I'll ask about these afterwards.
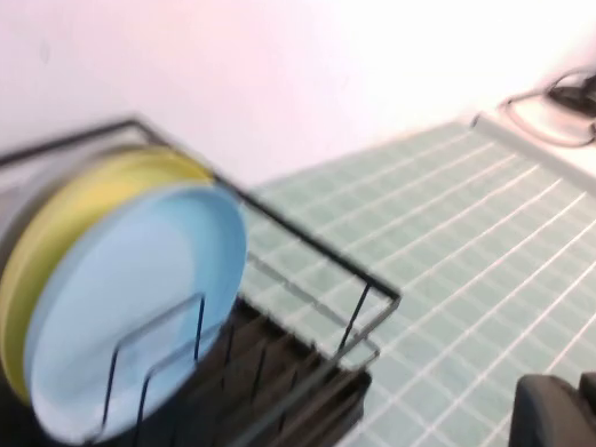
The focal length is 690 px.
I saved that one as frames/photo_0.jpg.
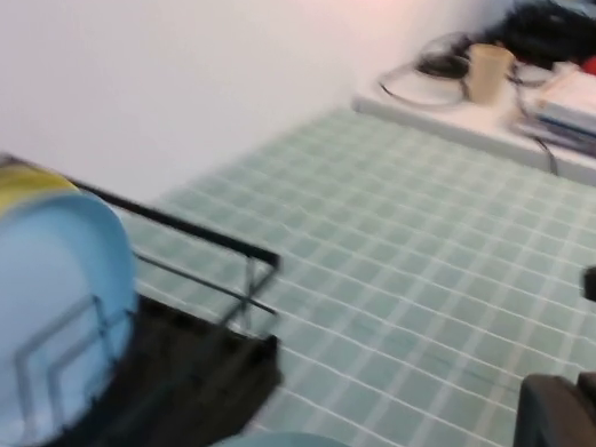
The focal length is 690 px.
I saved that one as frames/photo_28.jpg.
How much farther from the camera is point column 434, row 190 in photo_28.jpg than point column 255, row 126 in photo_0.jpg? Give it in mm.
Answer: 218 millimeters
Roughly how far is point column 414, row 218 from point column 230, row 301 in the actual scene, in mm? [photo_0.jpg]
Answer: roughly 403 millimeters
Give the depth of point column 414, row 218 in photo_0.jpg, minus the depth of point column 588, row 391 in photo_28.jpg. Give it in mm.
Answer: 794 millimeters
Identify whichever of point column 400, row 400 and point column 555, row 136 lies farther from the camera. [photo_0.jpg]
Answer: point column 555, row 136
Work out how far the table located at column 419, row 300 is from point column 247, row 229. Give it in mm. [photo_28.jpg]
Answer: roughly 232 millimeters
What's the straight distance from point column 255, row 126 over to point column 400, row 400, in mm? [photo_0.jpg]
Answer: roughly 359 millimeters
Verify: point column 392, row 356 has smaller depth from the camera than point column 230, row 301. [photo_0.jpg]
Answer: nope
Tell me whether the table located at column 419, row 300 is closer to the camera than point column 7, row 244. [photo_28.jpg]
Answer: nope
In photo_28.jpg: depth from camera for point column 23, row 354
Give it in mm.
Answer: roughly 512 millimeters
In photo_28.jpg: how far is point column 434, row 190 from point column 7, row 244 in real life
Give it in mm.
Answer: roughly 670 millimeters
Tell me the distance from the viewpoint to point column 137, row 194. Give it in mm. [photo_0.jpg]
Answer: roughly 433 millimeters
